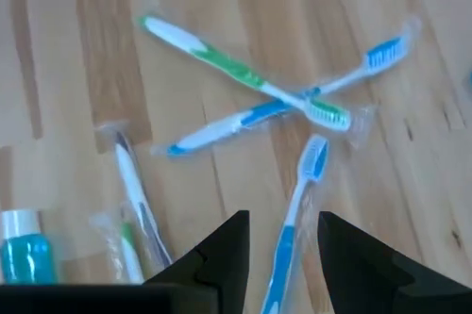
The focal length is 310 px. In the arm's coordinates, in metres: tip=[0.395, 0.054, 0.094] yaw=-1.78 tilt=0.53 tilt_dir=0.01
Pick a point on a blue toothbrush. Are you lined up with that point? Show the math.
Blue toothbrush: at (285, 235)
Spot straight below the gripper: (289, 222)
Offset right in the image ≈ -0.003 m
Offset up in the image ≈ -0.009 m
Image right, in the arm's axes = (cos(yaw), sin(yaw)) = (cos(-1.78), sin(-1.78)) = (-0.208, -0.978)
Image up, in the arm's axes = (-sin(yaw), cos(yaw)) = (0.978, -0.208)
Move = offset right × image right + offset up × image up = -0.003 × (-0.208, -0.978) + (-0.009) × (0.978, -0.208) = (-0.008, 0.005) m
Goal = tip + move = (0.395, 0.054) + (-0.008, 0.005) = (0.387, 0.059) m
Length of the move = √((-0.008)² + 0.005²) = 0.009 m
Lined up (within 0.02 m)? 0.009 < 0.02, so yes
